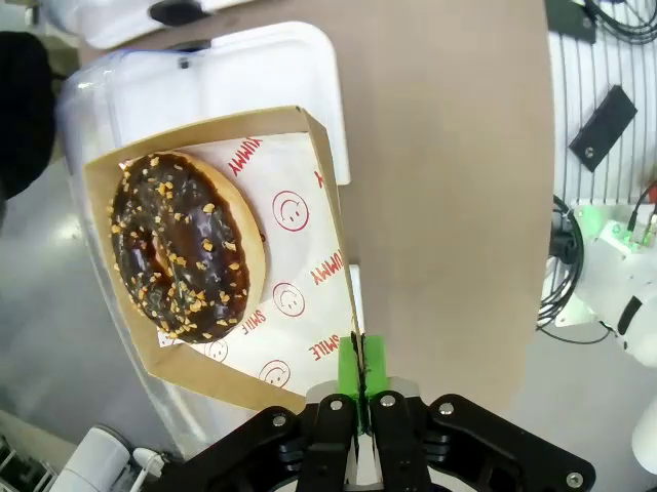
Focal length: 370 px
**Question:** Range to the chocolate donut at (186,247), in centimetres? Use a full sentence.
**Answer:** The estimated depth of the chocolate donut at (186,247) from the camera is 13.9 centimetres.

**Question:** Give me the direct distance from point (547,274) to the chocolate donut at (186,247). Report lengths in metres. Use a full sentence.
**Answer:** As the crow flies, point (547,274) to the chocolate donut at (186,247) is 0.600 metres.

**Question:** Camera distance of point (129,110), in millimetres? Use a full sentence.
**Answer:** Relative to the camera, point (129,110) sits at a depth of 405 millimetres.

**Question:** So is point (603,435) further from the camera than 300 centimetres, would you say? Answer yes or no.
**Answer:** no

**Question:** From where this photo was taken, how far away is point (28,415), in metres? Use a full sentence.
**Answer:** Point (28,415) sits 2.677 metres from the camera.

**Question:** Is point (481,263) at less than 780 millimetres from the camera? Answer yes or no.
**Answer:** yes

